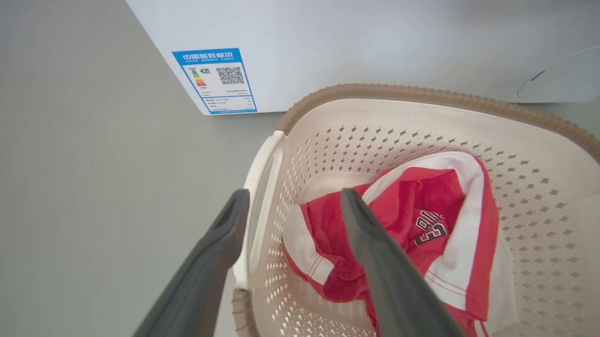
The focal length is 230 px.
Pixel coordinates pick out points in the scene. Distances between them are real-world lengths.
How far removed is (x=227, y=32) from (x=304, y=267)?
0.803 ft

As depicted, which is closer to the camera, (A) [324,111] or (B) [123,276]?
(A) [324,111]

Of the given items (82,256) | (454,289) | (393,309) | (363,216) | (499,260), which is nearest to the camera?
(393,309)

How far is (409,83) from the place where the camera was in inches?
11.41

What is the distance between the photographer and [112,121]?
38.7cm

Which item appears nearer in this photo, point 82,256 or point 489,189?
point 489,189

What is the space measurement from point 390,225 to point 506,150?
147 millimetres

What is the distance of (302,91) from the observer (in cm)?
30.2

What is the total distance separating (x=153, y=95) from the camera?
40.2 centimetres

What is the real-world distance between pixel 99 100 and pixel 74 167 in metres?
0.13

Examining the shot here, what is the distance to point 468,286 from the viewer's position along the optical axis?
19.3cm

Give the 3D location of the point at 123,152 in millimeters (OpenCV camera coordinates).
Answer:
(-286, -42, 366)

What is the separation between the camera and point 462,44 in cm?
23.3

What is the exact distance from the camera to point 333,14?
0.20 meters

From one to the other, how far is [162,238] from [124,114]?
0.782 ft

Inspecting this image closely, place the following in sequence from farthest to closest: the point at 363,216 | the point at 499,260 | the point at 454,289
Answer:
the point at 499,260
the point at 454,289
the point at 363,216

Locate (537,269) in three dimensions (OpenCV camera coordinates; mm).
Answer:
(246, 94, 222)

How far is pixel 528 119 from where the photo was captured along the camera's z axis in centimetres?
19.8

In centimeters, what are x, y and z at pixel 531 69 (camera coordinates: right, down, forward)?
(28.6, -13.4, 26.5)

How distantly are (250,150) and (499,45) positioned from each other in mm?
329

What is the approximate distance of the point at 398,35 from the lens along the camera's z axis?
223 millimetres

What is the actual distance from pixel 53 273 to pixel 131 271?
0.394ft

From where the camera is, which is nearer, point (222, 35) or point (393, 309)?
point (393, 309)
